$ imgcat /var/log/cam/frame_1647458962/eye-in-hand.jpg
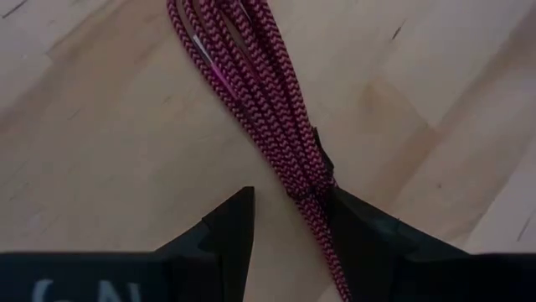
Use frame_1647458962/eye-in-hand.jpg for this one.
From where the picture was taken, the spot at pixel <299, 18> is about 11.5 centimeters away.
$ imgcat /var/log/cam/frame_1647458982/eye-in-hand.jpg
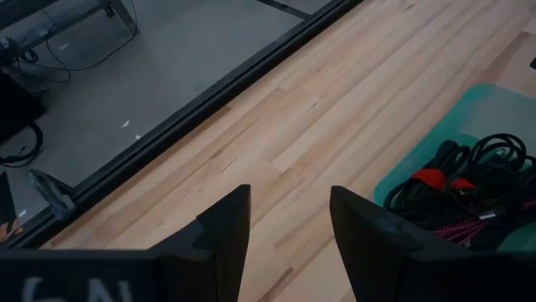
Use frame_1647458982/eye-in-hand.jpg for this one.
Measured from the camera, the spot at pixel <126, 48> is 240.7 centimeters away.
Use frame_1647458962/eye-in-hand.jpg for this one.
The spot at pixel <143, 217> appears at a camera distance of 10.3 centimeters.
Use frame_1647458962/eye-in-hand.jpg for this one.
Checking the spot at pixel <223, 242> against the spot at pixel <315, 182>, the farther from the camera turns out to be the spot at pixel <315, 182>.
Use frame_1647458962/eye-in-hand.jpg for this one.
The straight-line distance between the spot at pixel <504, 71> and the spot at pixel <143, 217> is 18.9 centimeters.
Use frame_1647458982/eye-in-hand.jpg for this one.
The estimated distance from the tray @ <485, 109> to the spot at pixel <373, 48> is 18.3 centimeters.
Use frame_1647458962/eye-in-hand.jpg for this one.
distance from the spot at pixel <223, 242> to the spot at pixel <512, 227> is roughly 16.5 centimeters
